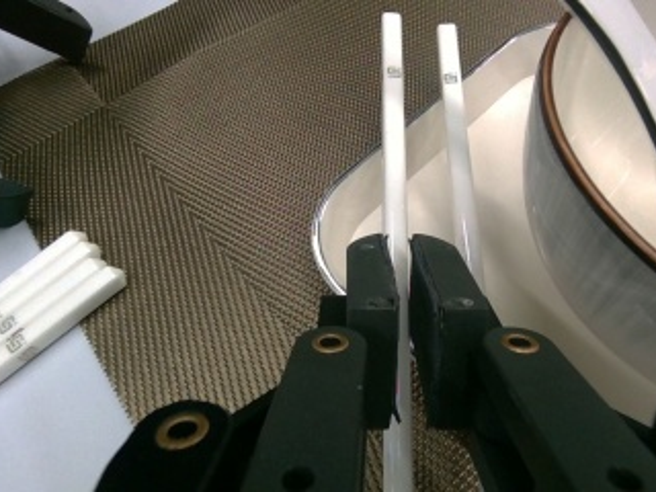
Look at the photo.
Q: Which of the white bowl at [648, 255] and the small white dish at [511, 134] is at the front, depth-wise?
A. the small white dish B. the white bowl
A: B.
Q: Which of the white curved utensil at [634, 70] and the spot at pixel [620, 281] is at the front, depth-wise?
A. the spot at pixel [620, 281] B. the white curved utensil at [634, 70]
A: A.
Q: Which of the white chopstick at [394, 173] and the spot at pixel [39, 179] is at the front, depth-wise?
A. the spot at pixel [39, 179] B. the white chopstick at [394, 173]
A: B.
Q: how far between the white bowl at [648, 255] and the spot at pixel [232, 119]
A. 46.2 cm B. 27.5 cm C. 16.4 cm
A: C.
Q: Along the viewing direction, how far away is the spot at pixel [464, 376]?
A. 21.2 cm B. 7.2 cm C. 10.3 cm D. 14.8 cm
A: B.
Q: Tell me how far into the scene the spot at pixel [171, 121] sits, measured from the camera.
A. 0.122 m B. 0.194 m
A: B.
